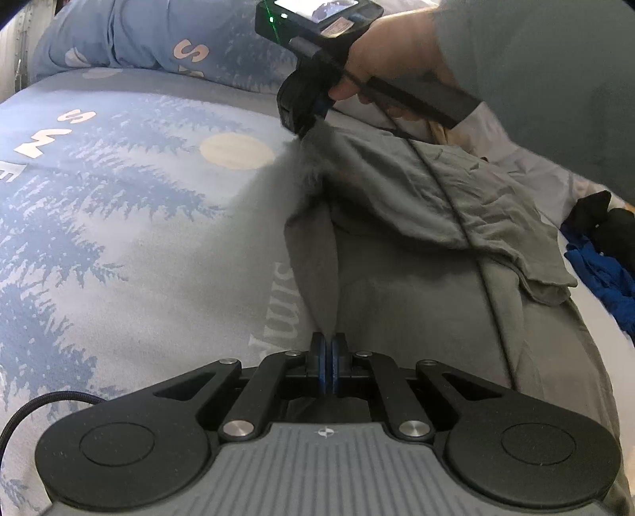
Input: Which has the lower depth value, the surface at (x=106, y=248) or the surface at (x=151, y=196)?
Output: The surface at (x=106, y=248), by the look of it.
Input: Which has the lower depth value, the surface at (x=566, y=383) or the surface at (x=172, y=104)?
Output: The surface at (x=566, y=383), by the look of it.
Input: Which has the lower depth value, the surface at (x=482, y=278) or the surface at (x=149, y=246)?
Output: The surface at (x=149, y=246), by the look of it.
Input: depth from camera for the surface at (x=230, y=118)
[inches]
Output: Roughly 12.3 inches.
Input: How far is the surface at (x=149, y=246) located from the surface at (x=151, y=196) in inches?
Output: They're about 2.1 inches apart.
